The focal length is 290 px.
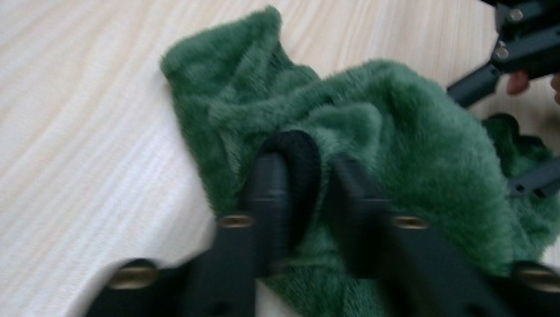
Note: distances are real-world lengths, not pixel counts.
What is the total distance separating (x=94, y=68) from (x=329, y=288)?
0.579ft

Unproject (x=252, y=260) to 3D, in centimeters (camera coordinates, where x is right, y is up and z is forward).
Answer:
(-0.6, -2.1, 5.8)

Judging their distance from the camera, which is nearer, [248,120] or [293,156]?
[293,156]

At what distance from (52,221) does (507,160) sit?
10.03 inches

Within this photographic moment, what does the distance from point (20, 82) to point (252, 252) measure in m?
0.177

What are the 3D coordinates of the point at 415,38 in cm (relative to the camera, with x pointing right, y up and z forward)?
(11.8, 10.4, 24.8)

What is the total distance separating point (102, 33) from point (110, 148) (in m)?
0.084

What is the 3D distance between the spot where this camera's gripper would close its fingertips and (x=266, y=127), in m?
0.030

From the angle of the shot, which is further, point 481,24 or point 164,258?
point 481,24

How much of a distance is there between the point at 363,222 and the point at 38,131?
16.6 centimetres

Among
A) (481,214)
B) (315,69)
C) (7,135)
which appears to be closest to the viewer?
(481,214)

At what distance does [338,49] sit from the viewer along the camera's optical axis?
0.727 feet

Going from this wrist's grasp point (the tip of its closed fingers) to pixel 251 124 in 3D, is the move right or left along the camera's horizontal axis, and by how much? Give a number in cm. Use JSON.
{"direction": "left", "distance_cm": 2.3}

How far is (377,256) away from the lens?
0.071m

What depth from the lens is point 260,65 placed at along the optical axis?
172mm

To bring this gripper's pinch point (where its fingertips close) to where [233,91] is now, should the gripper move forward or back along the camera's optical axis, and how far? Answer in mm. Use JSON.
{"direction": "forward", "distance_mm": 52}

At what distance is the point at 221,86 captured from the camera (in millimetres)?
168

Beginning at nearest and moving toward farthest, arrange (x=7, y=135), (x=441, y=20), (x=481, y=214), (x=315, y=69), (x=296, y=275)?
(x=481, y=214) < (x=296, y=275) < (x=7, y=135) < (x=315, y=69) < (x=441, y=20)

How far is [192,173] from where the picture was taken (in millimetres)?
153

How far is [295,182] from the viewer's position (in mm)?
93

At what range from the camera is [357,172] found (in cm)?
8.8

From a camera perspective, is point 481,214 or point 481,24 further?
point 481,24

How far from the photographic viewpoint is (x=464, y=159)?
9.1 cm

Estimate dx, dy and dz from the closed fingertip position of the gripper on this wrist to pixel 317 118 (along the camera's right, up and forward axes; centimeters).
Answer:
(0.5, 2.3, 0.0)

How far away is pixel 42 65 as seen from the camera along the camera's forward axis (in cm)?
16.3

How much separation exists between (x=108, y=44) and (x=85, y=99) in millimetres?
43

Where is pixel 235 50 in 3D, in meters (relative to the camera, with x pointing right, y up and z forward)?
(-0.027, 0.065, 0.173)
